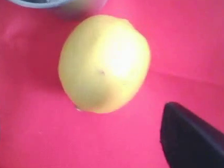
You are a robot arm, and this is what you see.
Before I do anything, I need to know how wide the lemon seen at (103, 61) is.
A. 6.0 centimetres
B. 2.8 centimetres

A

How far does the camera sit from the lemon seen at (103, 61)?
A. 14.7 centimetres
B. 70.9 centimetres
C. 24.8 centimetres
D. 41.9 centimetres

A

